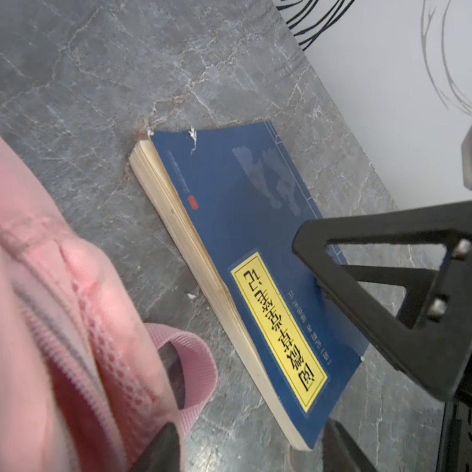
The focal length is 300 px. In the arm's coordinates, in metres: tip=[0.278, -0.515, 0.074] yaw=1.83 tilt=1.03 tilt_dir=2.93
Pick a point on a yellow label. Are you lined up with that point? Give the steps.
Yellow label: pixel (305, 373)
Spot straight below the gripper: (187, 428)
Offset right in the image ≈ 0.077 m
Offset up in the image ≈ 0.024 m
Image right, in the arm's axes = (cos(yaw), sin(yaw)) = (cos(1.83), sin(1.83)) = (-0.256, 0.967)
Image up, in the arm's axes = (-sin(yaw), cos(yaw)) = (-0.967, -0.256)
Move = offset right × image right + offset up × image up = 0.077 × (-0.256, 0.967) + 0.024 × (-0.967, -0.256) = (-0.043, 0.068) m
Goal = tip + move = (0.278, -0.515) + (-0.043, 0.068) = (0.235, -0.447) m
Distance to move = √((-0.043)² + 0.068²) = 0.080 m
Lined up (within 0.02 m)? 0.080 ≥ 0.02, so no
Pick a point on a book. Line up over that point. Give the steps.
Book: pixel (219, 179)
Spot straight below the gripper: (187, 428)
Offset right in the image ≈ 0.010 m
Offset up in the image ≈ 0.127 m
Image right, in the arm's axes = (cos(yaw), sin(yaw)) = (cos(1.83), sin(1.83)) = (-0.256, 0.967)
Image up, in the arm's axes = (-sin(yaw), cos(yaw)) = (-0.967, -0.256)
Move = offset right × image right + offset up × image up = 0.010 × (-0.256, 0.967) + 0.127 × (-0.967, -0.256) = (-0.125, -0.023) m
Goal = tip + move = (0.278, -0.515) + (-0.125, -0.023) = (0.153, -0.538) m
Distance to move = √((-0.125)² + (-0.023)²) = 0.127 m
Lined up to begin with (within 0.02 m)? 0.127 ≥ 0.02, so no
